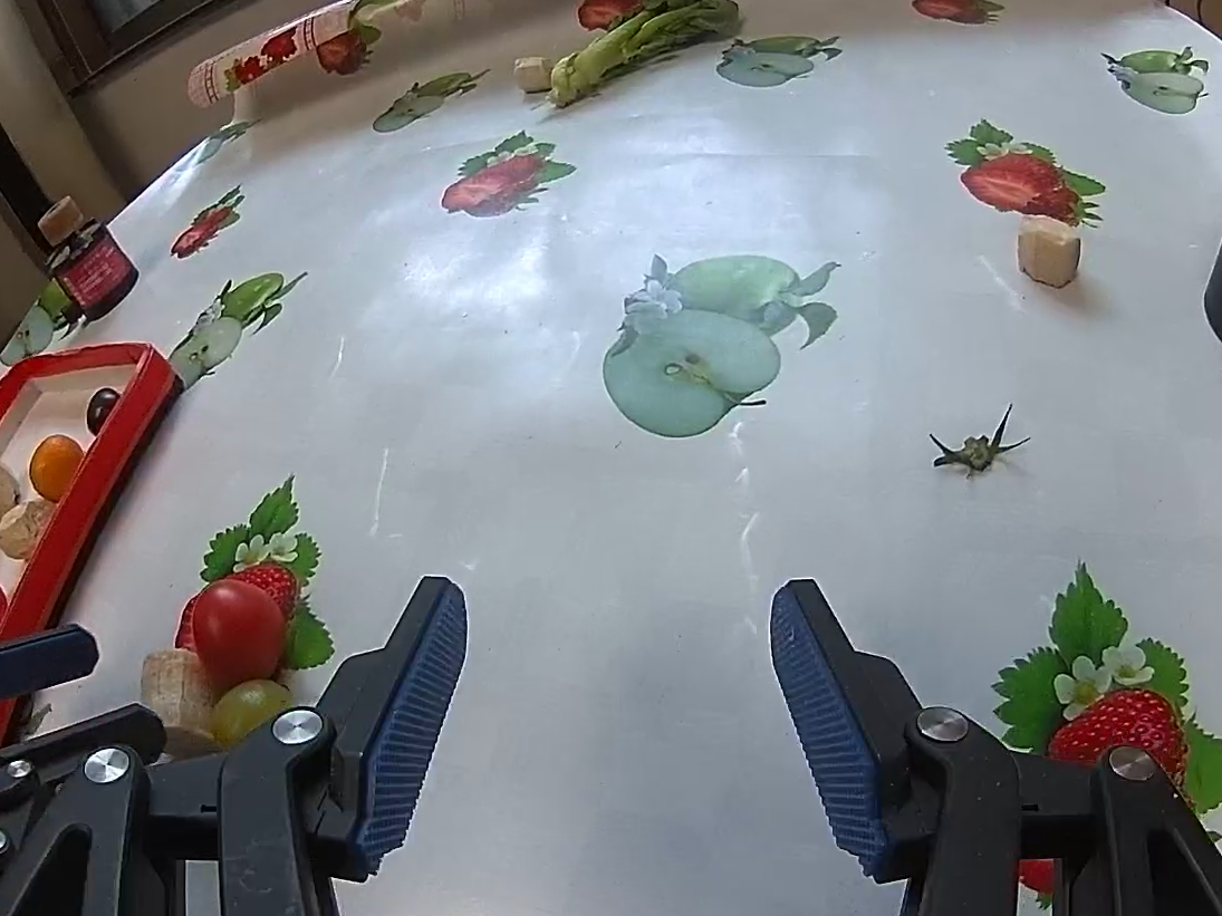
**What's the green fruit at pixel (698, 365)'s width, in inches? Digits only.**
2.3

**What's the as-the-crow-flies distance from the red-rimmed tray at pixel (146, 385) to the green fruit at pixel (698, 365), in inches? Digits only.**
10.3

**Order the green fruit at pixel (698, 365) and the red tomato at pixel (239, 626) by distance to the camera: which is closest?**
red tomato

